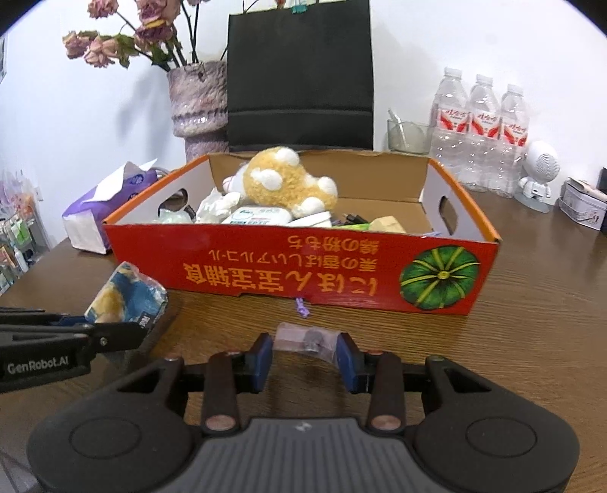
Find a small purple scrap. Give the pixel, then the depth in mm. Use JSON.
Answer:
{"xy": [301, 307], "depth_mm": 214}

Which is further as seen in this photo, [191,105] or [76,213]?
[191,105]

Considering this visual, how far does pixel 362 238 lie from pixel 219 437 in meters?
0.15

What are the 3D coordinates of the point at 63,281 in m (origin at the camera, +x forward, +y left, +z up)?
(0.263, 0.307, -0.009)

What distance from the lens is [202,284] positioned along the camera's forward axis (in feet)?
0.75

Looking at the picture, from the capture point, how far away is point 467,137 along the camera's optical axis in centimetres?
39.7

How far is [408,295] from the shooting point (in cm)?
19.7

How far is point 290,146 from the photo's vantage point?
0.45 meters

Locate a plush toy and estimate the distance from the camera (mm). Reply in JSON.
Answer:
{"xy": [289, 182], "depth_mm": 260}

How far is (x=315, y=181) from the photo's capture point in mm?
275

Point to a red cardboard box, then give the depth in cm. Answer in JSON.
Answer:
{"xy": [303, 266], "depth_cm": 19.7}

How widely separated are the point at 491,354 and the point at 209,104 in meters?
0.56

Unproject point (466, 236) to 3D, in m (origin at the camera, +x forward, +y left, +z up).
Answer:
(0.212, -0.140, 0.032)

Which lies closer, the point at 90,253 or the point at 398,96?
the point at 90,253

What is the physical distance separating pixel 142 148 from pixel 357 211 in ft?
2.22

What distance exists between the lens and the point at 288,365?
177 millimetres

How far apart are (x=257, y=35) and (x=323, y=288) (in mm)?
444

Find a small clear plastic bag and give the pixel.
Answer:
(305, 337)

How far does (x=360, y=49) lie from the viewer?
0.32 m

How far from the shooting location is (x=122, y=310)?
0.526 feet

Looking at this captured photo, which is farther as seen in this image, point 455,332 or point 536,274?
point 536,274
